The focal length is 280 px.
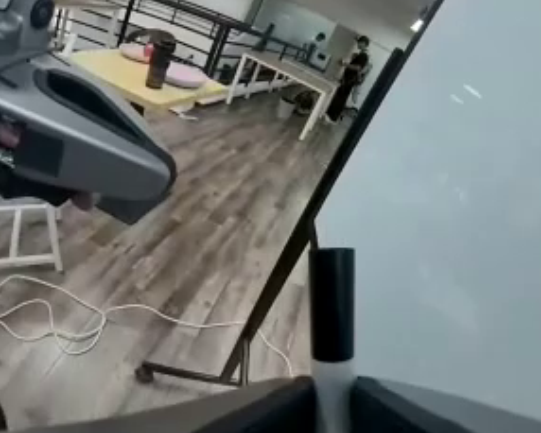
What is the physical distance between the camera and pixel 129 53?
4.026 ft

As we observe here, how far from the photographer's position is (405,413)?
0.067 meters

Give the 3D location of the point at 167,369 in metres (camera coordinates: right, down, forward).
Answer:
(-0.366, 0.507, 0.892)

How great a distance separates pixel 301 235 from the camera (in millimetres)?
573

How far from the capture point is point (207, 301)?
1.236 metres

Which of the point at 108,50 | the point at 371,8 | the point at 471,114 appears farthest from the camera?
the point at 371,8

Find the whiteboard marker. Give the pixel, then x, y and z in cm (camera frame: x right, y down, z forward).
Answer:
[333, 307], at (2.2, 3.3, 9.8)

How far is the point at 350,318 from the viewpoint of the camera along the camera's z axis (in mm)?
97

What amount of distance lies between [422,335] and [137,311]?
3.843ft

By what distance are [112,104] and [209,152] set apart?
222.5cm

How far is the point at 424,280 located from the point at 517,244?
8.1cm

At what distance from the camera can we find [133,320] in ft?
3.503

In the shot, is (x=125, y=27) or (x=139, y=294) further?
(x=125, y=27)

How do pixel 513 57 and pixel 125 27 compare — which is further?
pixel 125 27

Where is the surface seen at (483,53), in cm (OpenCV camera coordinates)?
(19.0, -15.9, 20.0)

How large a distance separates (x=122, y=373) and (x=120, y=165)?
1.043 m

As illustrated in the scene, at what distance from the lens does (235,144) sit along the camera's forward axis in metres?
2.567

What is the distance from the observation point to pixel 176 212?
164.5cm
